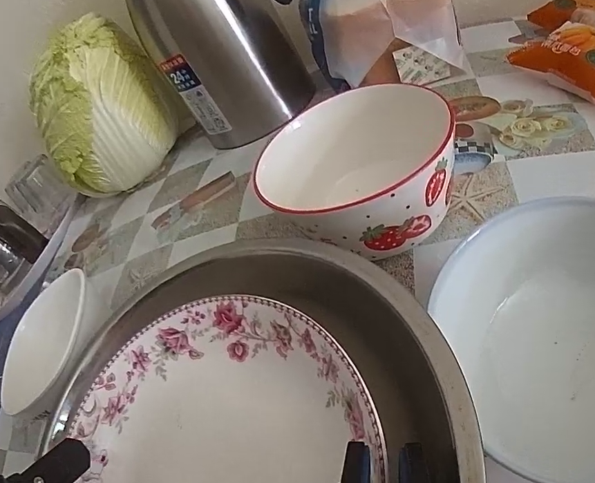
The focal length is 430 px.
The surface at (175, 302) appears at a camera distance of 0.212 m.
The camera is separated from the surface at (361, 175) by 0.295 m.
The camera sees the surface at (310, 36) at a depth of 0.340 m.
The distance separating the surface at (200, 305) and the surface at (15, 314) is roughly 0.448 m.
